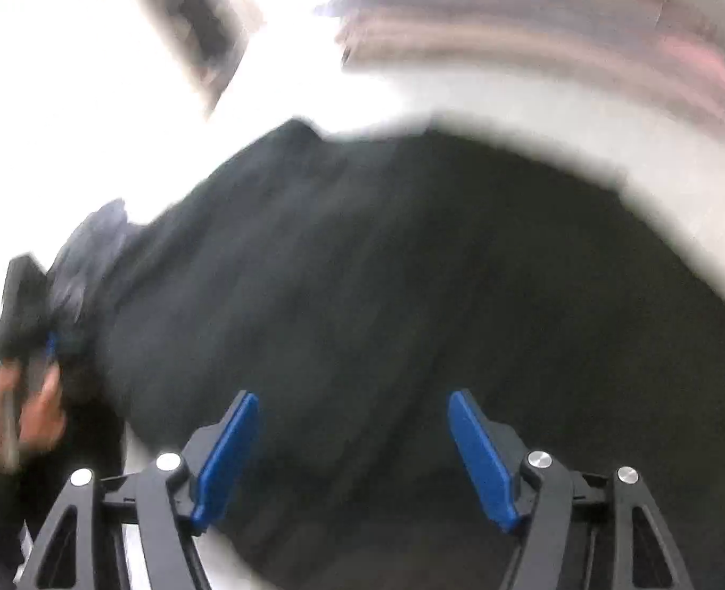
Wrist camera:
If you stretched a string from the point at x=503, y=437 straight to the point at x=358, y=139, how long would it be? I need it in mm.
That's roughly 379 millimeters.

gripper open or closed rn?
open

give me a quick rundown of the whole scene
A large dark piece of fabric is spread over a pale surface and fills most of the blurry view. Two gripper fingers with blue pads come in from the bottom edge, and there's a hand by a dark object at the left. Some pinkish and greyish material that looks stacked or layered sits along the top.

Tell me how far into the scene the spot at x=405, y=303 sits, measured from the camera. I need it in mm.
257 millimeters or so.

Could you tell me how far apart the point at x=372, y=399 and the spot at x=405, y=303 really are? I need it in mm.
81 millimeters

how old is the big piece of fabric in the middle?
can't tell from the photo

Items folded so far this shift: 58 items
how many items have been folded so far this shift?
58 items have been folded so far this shift.

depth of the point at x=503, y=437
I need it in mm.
Roughly 89 millimeters.

